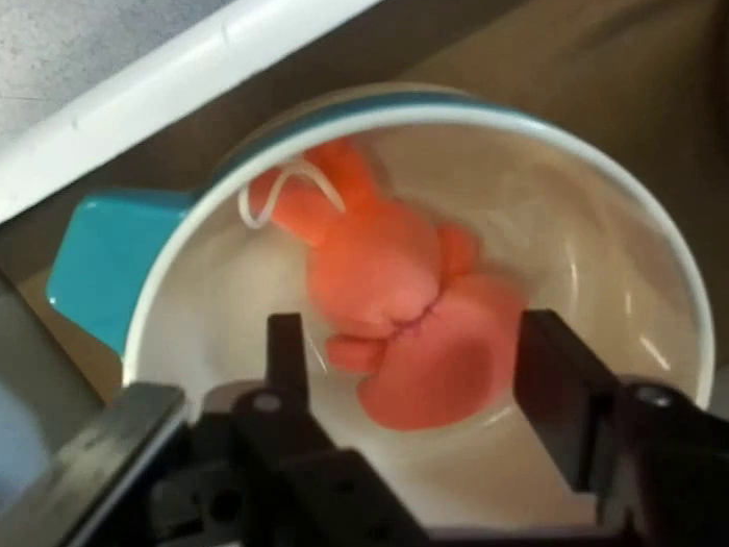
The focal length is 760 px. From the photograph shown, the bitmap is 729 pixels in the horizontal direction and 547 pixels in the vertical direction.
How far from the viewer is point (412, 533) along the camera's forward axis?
82 millimetres

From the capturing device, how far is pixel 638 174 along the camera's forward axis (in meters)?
0.215

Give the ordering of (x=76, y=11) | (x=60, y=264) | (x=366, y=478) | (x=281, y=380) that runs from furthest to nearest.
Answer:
(x=76, y=11)
(x=60, y=264)
(x=281, y=380)
(x=366, y=478)

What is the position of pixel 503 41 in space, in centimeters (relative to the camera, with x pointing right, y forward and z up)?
(3.5, 20.2, 6.0)

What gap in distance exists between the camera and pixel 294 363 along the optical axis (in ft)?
0.443

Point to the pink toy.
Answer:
(403,281)

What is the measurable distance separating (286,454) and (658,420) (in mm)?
58

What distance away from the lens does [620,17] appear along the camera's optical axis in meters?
0.201

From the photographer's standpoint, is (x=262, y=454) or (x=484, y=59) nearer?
(x=262, y=454)

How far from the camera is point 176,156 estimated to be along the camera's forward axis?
0.680ft

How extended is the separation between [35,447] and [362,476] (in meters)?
0.130

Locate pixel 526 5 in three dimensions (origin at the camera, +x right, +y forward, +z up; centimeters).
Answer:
(4.1, 20.0, 6.8)

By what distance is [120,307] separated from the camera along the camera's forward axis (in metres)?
0.178

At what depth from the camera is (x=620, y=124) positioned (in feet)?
0.690

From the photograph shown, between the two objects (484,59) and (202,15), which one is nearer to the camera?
(484,59)

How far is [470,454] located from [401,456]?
0.018 metres

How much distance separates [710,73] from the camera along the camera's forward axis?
20.7 cm

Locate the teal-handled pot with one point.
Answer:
(410, 116)

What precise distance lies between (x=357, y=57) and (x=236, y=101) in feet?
0.112
